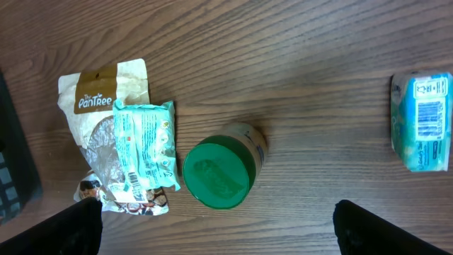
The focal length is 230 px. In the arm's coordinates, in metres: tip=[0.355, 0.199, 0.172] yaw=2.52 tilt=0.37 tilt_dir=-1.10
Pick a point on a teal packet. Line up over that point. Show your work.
Teal packet: at (420, 91)
Spot straight below the gripper: (277, 118)
Error right in the image ≈ 0.105 m
Error up in the image ≈ 0.040 m
Image right, in the arm's axes = (cos(yaw), sin(yaw)) = (cos(2.52), sin(2.52)) = (-0.813, 0.582)
Image up, in the arm's axes = (-sin(yaw), cos(yaw)) = (-0.582, -0.813)
Move = error right × image right + error up × image up = 0.105 × (-0.813, 0.582) + 0.040 × (-0.582, -0.813) = (-0.109, 0.029) m
New position = tip + move = (0.355, 0.199) + (-0.109, 0.029) = (0.246, 0.228) m
Distance to move = √((-0.109)² + 0.029²) = 0.113 m
Lined up to begin with (within 0.02 m)? 0.113 ≥ 0.02, so no
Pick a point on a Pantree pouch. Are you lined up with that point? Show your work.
Pantree pouch: at (90, 89)
Spot straight below the gripper: (277, 118)
Error right in the image ≈ -0.257 m
Error up in the image ≈ 0.025 m
Image right, in the arm's axes = (cos(yaw), sin(yaw)) = (cos(2.52), sin(2.52)) = (-0.813, 0.582)
Image up, in the arm's axes = (-sin(yaw), cos(yaw)) = (-0.582, -0.813)
Move = error right × image right + error up × image up = -0.257 × (-0.813, 0.582) + 0.025 × (-0.582, -0.813) = (0.194, -0.170) m
New position = tip + move = (0.355, 0.199) + (0.194, -0.170) = (0.549, 0.029) m
Distance to move = √(0.194² + (-0.170)²) = 0.258 m
Lined up (within 0.02 m)? 0.258 ≥ 0.02, so no
